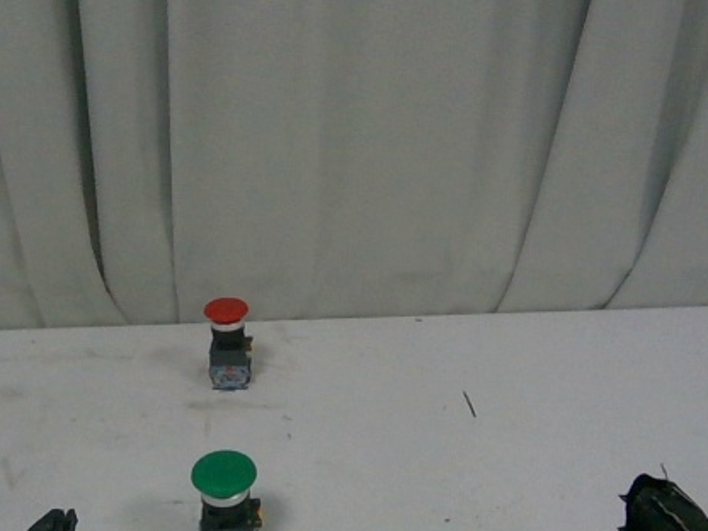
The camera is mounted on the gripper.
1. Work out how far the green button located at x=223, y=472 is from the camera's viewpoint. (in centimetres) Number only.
39.3
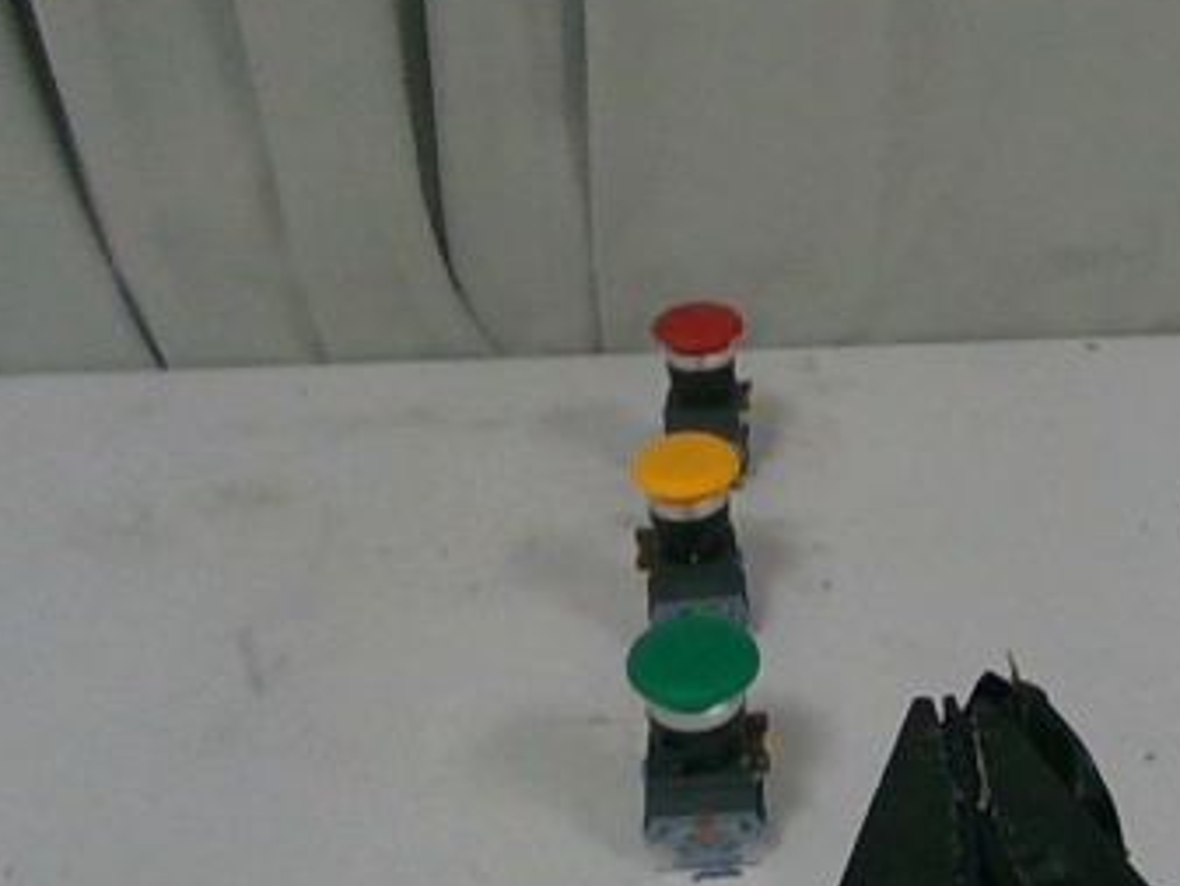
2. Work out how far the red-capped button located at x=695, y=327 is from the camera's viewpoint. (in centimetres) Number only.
58.2
